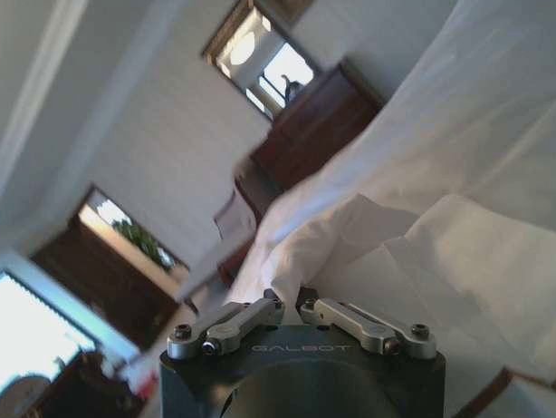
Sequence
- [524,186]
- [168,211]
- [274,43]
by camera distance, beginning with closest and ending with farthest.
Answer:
1. [524,186]
2. [274,43]
3. [168,211]

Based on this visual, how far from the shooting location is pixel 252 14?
10.305 ft

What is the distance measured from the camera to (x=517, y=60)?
20.34 inches

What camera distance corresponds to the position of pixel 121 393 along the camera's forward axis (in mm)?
3092

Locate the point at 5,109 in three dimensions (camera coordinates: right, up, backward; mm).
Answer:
(-2267, 831, -2885)

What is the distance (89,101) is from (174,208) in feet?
4.94

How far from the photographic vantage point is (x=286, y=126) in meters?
3.09

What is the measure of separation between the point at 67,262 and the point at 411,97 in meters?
5.09

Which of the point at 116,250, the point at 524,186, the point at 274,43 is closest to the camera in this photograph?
the point at 524,186

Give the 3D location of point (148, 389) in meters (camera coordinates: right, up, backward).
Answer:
(-1.249, -1.733, -3.336)

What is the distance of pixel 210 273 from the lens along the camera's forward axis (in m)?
3.75

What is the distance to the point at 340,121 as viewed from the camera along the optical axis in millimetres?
2959

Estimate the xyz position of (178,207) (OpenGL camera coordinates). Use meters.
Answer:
(-1.232, 0.024, -4.372)

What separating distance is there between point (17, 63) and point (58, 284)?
286.1cm

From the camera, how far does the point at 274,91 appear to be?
11.190ft

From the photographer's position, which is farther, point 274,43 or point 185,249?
point 185,249

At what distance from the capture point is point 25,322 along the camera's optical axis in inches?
169.36

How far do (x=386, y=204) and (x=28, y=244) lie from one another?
5356 mm

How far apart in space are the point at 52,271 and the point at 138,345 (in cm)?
146.7

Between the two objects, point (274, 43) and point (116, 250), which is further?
point (116, 250)

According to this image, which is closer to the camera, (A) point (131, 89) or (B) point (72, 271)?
(A) point (131, 89)

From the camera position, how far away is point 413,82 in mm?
637

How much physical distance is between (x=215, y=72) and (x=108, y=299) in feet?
10.84
